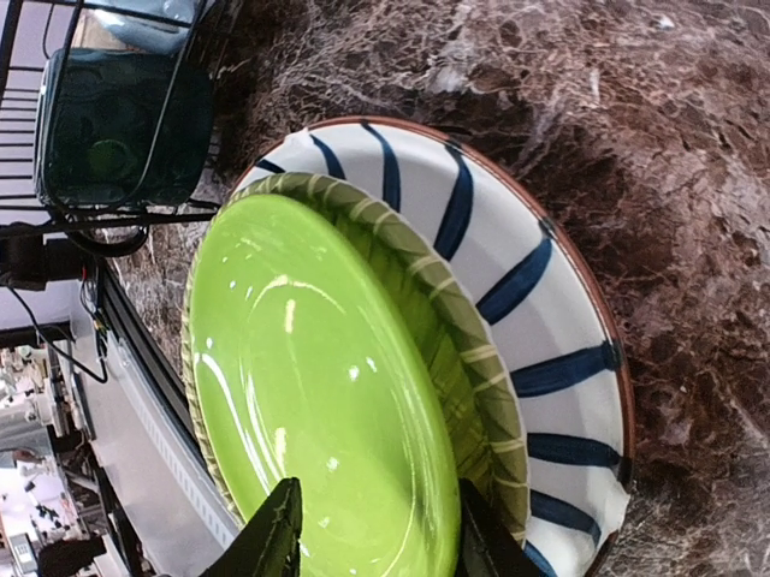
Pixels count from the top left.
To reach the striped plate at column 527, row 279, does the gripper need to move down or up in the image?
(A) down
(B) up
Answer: B
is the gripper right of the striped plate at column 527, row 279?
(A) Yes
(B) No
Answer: B
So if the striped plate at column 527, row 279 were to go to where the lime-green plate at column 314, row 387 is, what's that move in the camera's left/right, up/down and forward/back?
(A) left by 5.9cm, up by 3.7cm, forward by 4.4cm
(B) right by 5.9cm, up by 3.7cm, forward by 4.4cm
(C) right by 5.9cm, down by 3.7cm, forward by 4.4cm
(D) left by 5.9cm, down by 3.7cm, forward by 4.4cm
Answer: D
